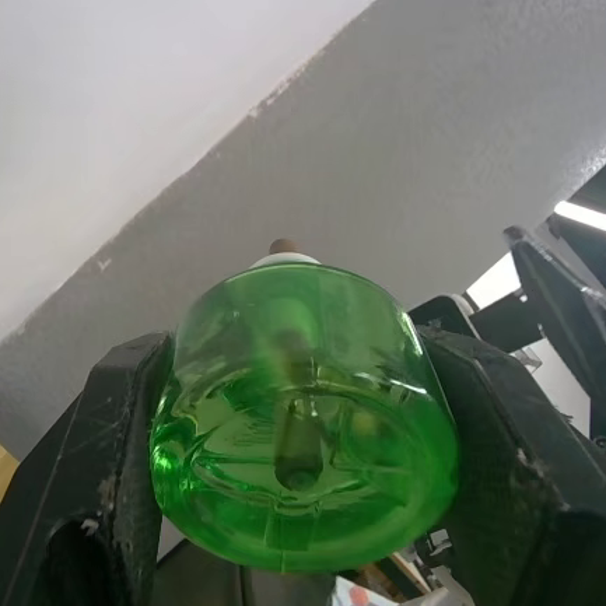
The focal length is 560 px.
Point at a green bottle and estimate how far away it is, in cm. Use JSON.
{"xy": [304, 447], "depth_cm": 7.7}
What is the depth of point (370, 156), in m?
0.66
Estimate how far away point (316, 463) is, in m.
0.08
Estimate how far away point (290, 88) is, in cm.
61.6
